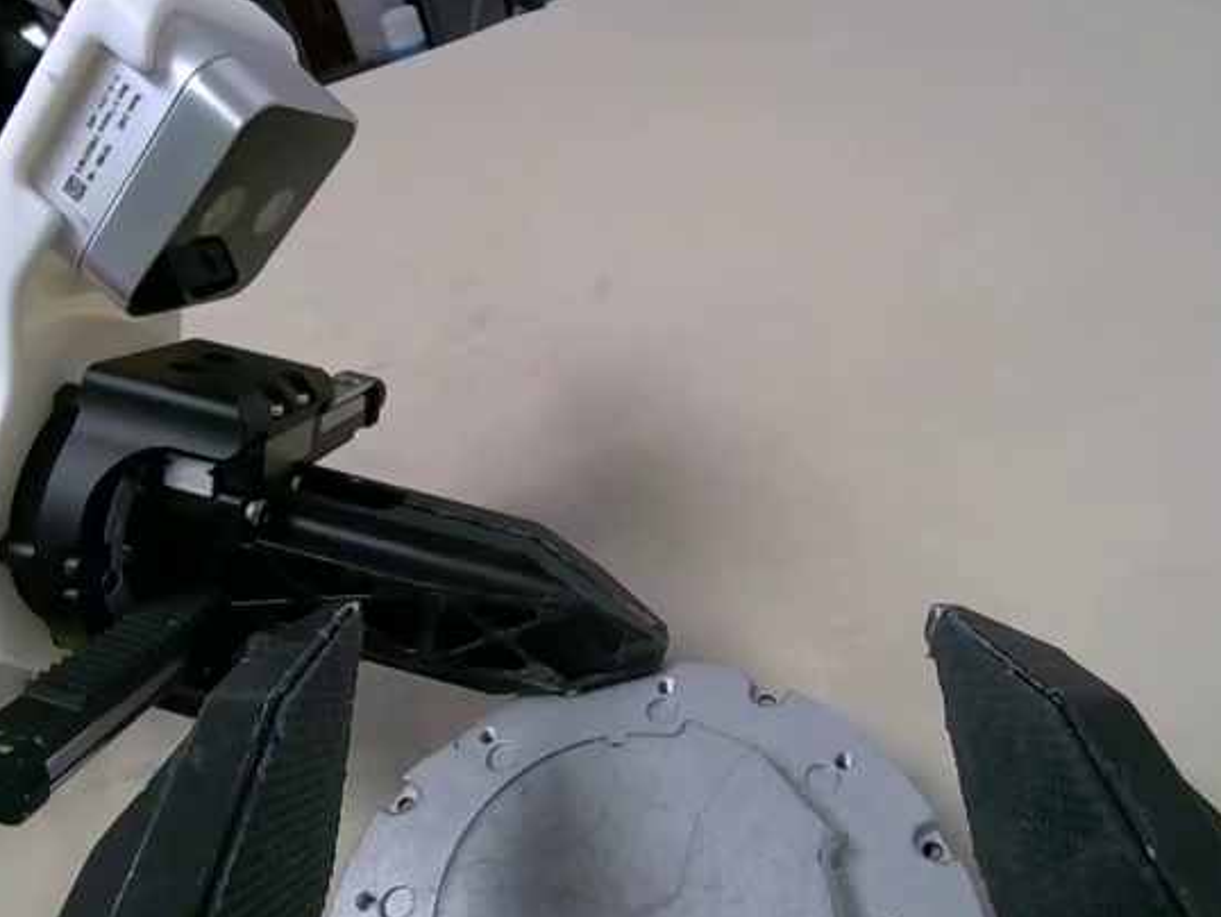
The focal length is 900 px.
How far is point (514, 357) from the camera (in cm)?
30.6
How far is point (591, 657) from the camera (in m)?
0.14
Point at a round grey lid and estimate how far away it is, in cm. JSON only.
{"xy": [672, 861], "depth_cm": 12.3}
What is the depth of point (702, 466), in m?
0.25
